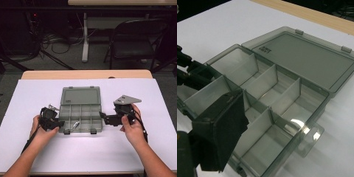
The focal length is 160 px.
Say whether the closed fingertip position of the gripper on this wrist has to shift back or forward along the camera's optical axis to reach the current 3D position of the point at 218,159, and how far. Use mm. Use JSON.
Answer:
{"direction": "back", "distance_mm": 40}

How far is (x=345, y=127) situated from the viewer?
20.6 centimetres

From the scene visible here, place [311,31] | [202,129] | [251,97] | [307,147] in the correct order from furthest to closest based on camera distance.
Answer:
[311,31] → [251,97] → [307,147] → [202,129]

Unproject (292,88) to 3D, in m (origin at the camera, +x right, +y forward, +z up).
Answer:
(0.038, 0.221, 0.001)

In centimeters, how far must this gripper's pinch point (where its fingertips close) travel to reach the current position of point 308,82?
11.3

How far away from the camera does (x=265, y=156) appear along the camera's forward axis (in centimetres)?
20.4

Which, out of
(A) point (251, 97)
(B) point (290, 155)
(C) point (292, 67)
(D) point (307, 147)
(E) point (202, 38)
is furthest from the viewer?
(E) point (202, 38)

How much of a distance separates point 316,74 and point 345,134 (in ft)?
0.370

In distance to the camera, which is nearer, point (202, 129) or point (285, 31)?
point (202, 129)

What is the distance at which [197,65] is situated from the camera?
0.283 meters

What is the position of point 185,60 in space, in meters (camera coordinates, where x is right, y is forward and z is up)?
(-0.128, 0.284, 0.046)

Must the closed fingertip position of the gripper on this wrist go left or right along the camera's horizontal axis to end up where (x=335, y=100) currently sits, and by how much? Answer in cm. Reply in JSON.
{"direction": "right", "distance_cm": 8.2}

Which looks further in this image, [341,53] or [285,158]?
[341,53]

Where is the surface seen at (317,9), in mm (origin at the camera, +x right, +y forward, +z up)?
(515, 1524, 789)

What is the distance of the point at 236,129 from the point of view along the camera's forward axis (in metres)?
0.086

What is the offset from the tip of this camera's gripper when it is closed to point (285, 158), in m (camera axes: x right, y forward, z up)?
(-0.003, 0.078, -0.076)

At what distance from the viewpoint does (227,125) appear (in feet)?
0.250

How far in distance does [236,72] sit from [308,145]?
0.164m

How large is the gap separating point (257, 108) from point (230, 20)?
317 mm

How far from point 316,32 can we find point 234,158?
31.9 cm

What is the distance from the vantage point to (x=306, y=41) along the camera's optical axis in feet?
1.117

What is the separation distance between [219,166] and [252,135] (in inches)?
5.34

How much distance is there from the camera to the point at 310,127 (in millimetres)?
181

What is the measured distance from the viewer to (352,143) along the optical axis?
0.191 m

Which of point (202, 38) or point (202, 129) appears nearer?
point (202, 129)

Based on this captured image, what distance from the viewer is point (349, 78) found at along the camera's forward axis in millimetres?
241

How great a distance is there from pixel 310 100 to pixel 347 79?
6.8cm
